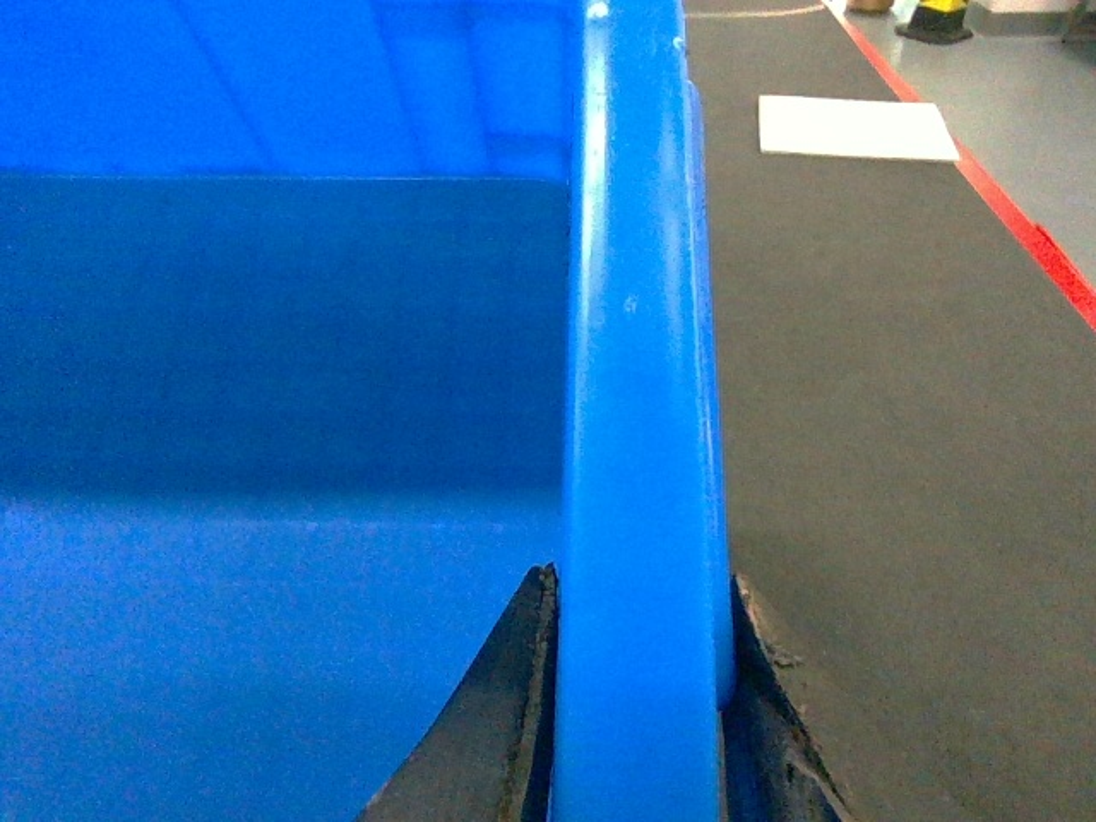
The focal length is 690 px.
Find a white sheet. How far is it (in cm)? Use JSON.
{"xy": [855, 129], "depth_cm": 88.5}
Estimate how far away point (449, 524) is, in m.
0.24
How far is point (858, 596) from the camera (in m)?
0.39
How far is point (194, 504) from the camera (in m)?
0.24
